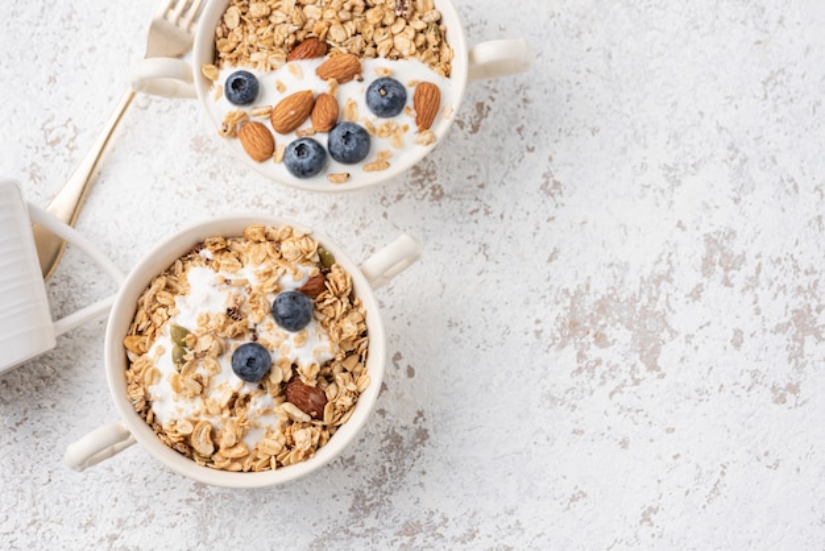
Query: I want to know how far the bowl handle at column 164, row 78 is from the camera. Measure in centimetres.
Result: 63.9
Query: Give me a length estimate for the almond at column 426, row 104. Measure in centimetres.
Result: 2.0
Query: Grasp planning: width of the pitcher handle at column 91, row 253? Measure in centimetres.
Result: 3.5
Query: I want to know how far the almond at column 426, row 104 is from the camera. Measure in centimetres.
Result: 64.5
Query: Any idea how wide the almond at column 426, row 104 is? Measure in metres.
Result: 0.012
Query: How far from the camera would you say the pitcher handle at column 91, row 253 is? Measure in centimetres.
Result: 65.7
